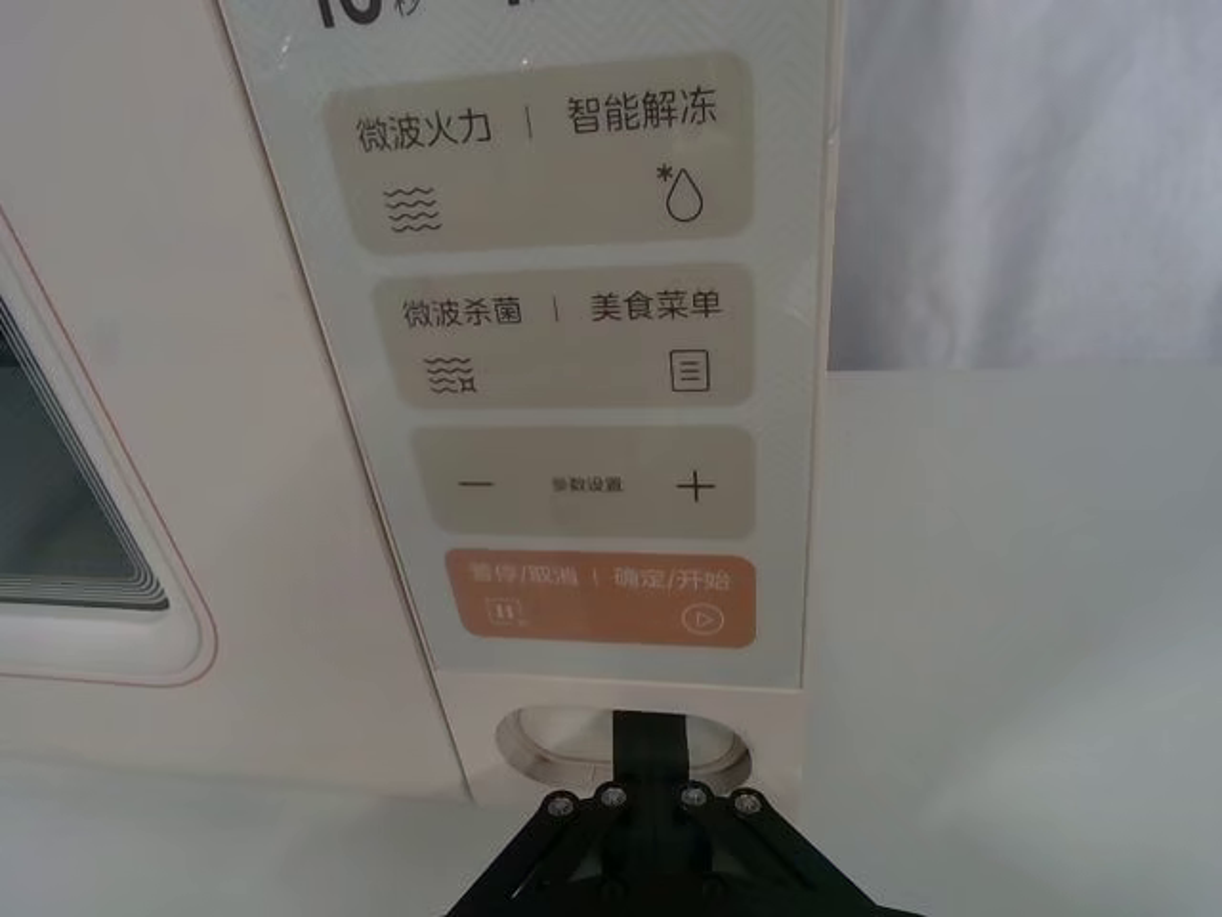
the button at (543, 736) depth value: 17 cm.
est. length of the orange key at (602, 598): 6 cm.
